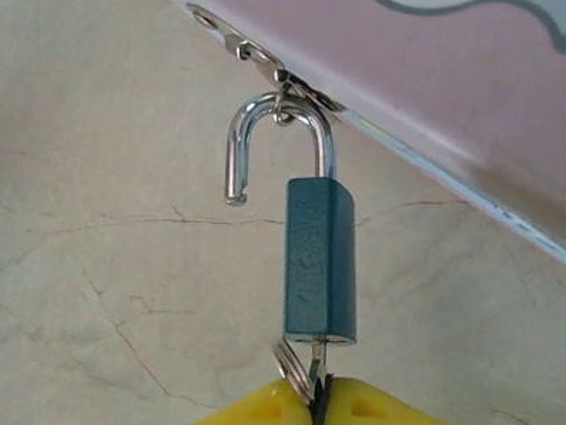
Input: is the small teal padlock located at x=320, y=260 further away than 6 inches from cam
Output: no
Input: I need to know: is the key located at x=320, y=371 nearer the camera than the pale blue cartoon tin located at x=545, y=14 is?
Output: no
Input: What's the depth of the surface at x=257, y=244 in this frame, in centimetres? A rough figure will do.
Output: roughly 16 centimetres
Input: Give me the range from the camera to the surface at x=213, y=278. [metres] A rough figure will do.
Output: roughly 0.16 metres
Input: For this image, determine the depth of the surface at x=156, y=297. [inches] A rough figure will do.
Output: roughly 7 inches
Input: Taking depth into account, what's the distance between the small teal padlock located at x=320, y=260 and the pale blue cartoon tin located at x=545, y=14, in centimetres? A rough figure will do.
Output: roughly 5 centimetres
